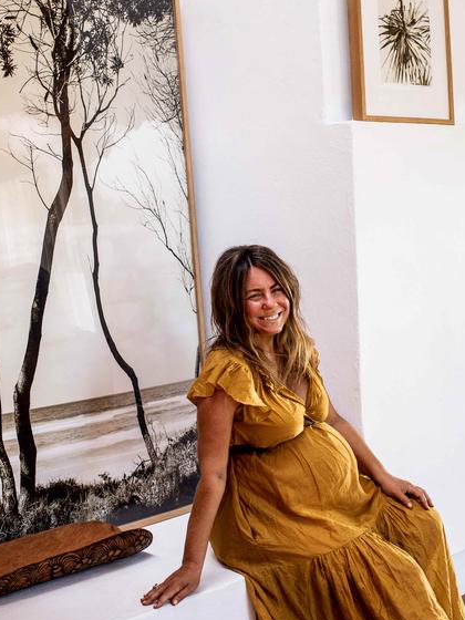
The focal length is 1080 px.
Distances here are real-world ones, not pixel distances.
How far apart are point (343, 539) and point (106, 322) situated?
0.94 meters

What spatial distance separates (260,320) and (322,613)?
2.38ft

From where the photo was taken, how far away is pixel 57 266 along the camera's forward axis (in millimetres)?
2979

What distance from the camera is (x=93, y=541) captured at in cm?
267

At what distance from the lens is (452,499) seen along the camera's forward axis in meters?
3.41

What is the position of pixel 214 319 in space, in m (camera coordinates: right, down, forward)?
(-0.05, 0.02, 2.74)

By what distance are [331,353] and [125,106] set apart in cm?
94

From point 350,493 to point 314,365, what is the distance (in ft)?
1.12

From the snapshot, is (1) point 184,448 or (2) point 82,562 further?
(1) point 184,448

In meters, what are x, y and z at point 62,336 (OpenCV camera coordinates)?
(-0.47, 0.07, 2.97)

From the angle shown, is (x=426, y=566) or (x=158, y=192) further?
(x=158, y=192)

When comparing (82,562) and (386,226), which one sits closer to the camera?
(82,562)

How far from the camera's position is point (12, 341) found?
286 cm

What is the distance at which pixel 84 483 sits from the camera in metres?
2.99

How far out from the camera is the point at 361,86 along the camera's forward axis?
3.13 meters

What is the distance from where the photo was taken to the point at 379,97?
3195 millimetres

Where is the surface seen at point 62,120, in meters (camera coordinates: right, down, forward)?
(-0.47, -0.53, 3.02)

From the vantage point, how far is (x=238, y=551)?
2.71m

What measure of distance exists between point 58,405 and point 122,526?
413mm

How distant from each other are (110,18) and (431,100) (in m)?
1.02

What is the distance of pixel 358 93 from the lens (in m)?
3.13
